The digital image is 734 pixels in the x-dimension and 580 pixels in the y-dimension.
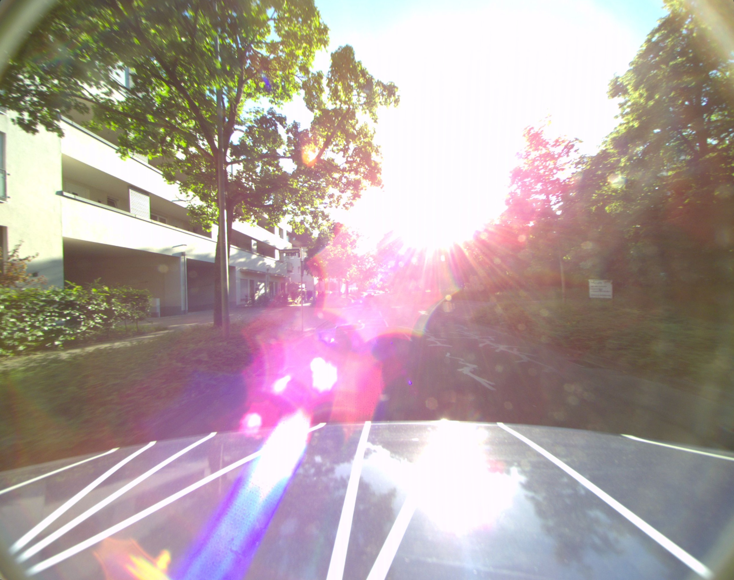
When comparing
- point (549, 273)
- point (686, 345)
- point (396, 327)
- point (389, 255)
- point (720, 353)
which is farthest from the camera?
point (389, 255)

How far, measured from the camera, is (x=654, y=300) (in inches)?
432

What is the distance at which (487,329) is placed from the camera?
408 inches

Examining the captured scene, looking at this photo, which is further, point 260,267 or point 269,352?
point 260,267

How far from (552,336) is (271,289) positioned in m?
28.4

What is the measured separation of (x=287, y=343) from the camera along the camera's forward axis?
7.67 metres

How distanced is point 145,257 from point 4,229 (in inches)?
277

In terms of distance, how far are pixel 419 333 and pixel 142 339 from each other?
31.4ft

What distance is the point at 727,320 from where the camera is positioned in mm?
7422

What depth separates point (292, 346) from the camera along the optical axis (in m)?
7.65

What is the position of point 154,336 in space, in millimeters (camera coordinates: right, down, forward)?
(-7543, 1539, 9077)

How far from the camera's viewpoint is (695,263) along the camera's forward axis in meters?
8.14

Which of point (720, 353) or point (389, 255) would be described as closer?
point (720, 353)

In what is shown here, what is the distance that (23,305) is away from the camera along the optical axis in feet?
19.4

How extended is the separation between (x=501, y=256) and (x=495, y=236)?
186 inches

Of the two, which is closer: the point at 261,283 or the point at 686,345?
the point at 686,345

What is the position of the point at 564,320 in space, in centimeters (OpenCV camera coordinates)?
(537, 77, 707)

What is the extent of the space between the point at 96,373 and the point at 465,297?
27901mm

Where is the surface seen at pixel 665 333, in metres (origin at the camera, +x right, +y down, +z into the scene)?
(5.93, 0.80, 5.15)

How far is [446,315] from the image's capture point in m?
16.4

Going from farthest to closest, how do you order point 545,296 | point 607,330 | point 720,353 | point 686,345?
point 545,296
point 607,330
point 686,345
point 720,353

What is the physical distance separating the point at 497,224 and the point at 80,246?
35281 millimetres

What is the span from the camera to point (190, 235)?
16741 millimetres
